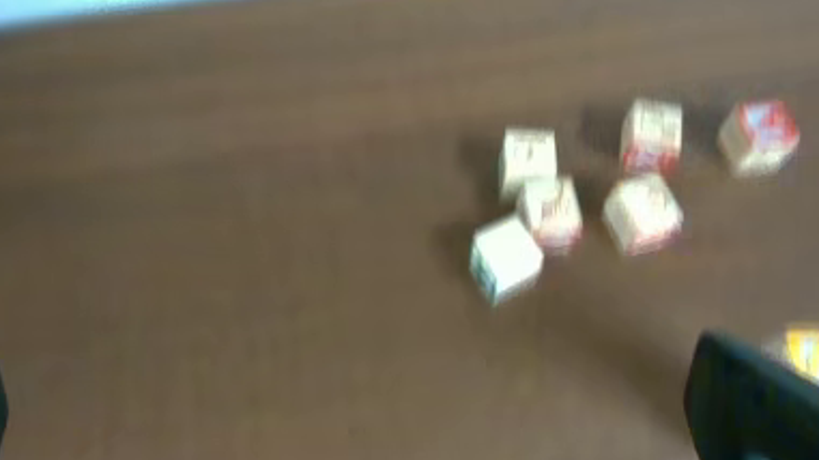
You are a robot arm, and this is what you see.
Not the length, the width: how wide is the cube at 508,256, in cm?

3.8 cm

